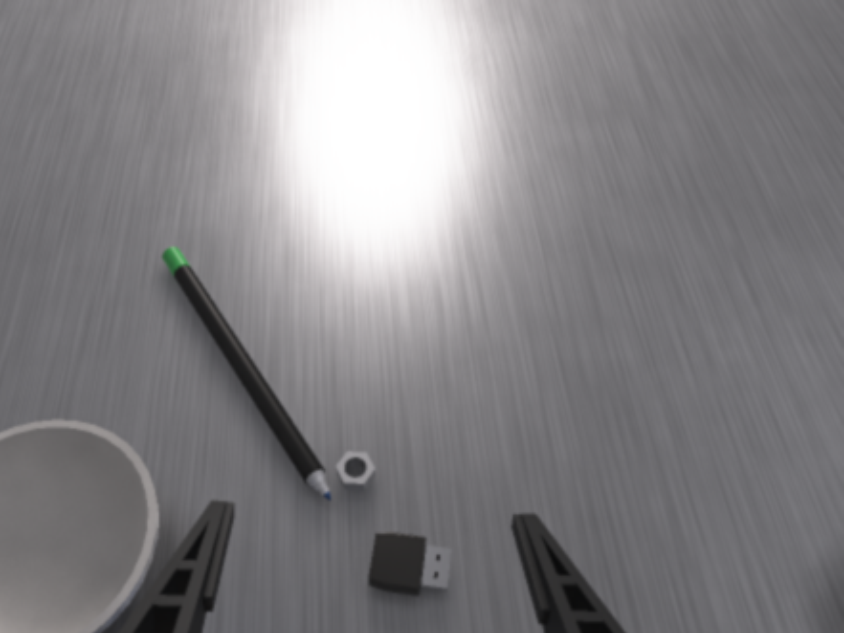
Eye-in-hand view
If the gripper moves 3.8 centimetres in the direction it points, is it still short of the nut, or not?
Yes

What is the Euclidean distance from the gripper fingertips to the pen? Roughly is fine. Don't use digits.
Thirteen centimetres

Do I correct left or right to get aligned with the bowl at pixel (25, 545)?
Left

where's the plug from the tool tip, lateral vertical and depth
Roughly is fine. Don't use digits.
Right one centimetre, then down six centimetres, then forward five centimetres

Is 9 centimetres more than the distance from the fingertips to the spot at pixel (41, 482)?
No

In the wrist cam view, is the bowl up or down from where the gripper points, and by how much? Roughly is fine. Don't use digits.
Down seven centimetres

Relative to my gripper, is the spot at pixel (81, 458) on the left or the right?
Left

